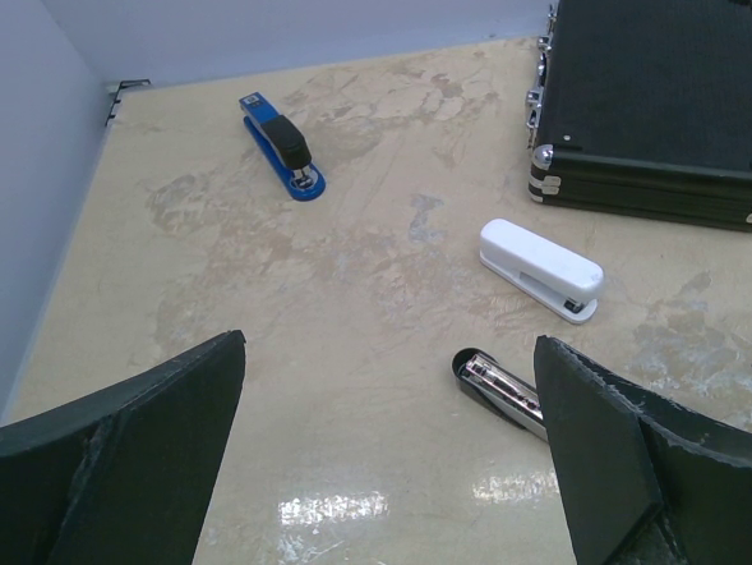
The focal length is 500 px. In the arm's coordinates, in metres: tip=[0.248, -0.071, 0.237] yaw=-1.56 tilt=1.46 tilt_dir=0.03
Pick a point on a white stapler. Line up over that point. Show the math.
White stapler: pixel (559, 278)
Spot straight below the gripper: (437, 492)
Offset right in the image ≈ 0.096 m
Offset up in the image ≈ 0.135 m
Image right, in the arm's axes = (cos(yaw), sin(yaw)) = (cos(-1.56), sin(-1.56)) = (0.011, -1.000)
Image up, in the arm's axes = (-sin(yaw), cos(yaw)) = (1.000, 0.011)
Move = offset right * image right + offset up * image up = 0.096 * (0.011, -1.000) + 0.135 * (1.000, 0.011) = (0.136, -0.095) m
Target = tip + move = (0.248, -0.071) + (0.136, -0.095) = (0.384, -0.166) m
Distance to move = sqrt(0.136^2 + (-0.095)^2) = 0.166 m
Lined up before moving (within 0.02 m)? 0.166 >= 0.02, so no
